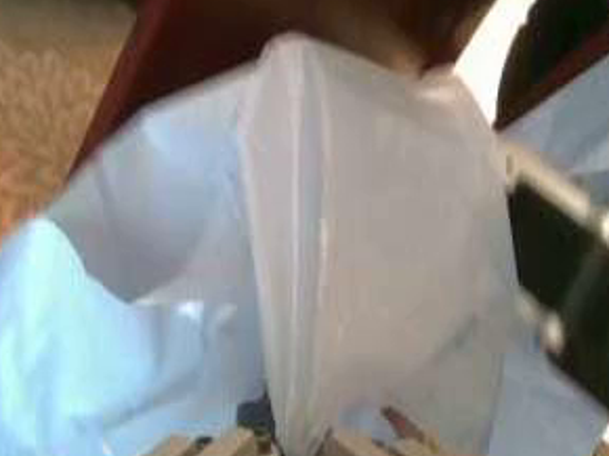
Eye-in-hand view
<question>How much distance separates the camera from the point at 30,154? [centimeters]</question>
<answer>approx. 93.6 cm</answer>
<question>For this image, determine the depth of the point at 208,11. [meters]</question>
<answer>approx. 0.753 m</answer>
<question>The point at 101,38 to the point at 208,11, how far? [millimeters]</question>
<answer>approx. 541 mm</answer>
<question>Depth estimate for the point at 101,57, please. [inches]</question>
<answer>approx. 46.6 in</answer>
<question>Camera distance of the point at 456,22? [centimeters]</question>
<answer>approx. 151.2 cm</answer>
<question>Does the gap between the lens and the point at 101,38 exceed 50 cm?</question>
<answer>yes</answer>
